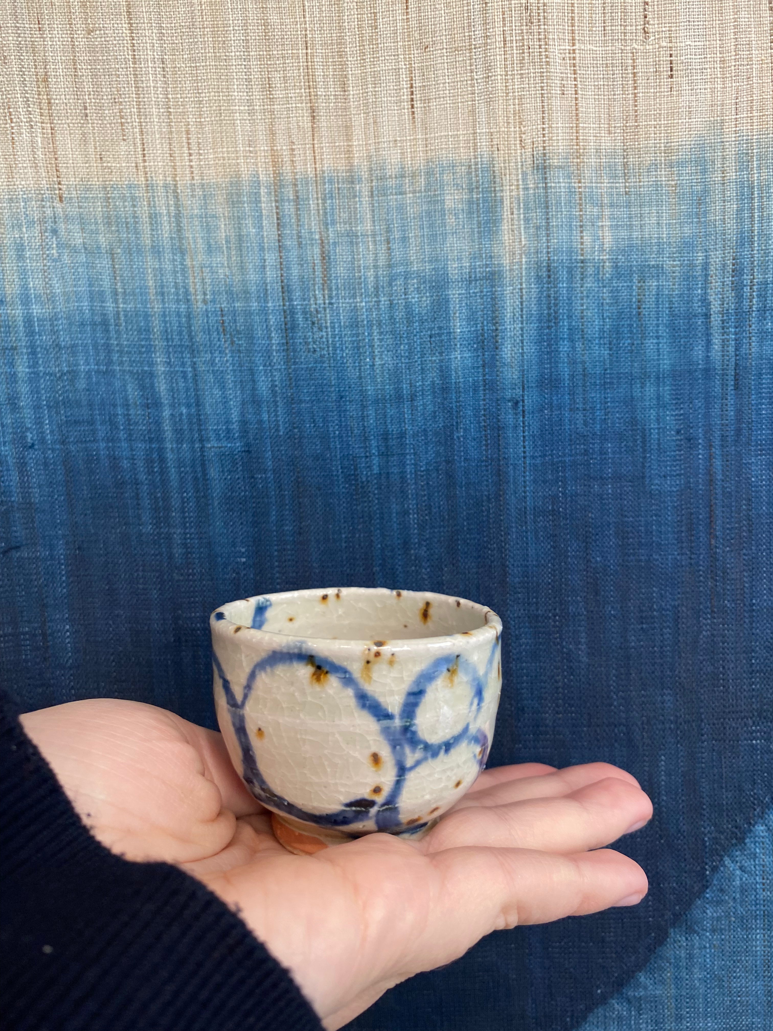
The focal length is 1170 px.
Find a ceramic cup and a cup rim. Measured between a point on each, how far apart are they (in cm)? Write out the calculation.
Ceramic cup: pixel (357, 705), depth ≈ 31.2 cm
Cup rim: pixel (360, 642), depth ≈ 31.0 cm
Gap in the image plane ≈ 1.7 cm
Depth gap = 31.2 - 31.0 = 0.2 cm
Distance = √(gap in the image plane² + depth gap²) = √(1.7² + 0.2²) = 1.7 cm
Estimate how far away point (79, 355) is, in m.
0.412
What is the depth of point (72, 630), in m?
0.421
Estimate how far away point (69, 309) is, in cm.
41.1
